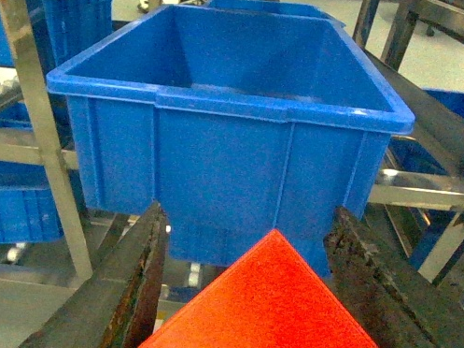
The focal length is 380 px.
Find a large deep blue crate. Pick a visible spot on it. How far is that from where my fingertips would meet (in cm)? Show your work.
Where the fingertips would meet: pixel (247, 216), depth ≈ 10.1 cm
Large deep blue crate: pixel (233, 134), depth ≈ 36.3 cm
Forward = object depth − fingertip depth = 36.3 − 10.1 = 26.2 cm
Right of the fingertips ≈ 1.0 cm
Down from the fingertips ≈ -2.0 cm
Straight-line distance = √(forward² + right² + down²) = √(26.2² + 1.0² + (-2.0)²) = 26.3 cm
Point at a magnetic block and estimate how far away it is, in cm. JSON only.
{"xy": [266, 306], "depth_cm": 6.3}
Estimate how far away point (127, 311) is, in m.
0.067
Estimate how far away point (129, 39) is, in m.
0.553
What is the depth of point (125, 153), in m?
0.396
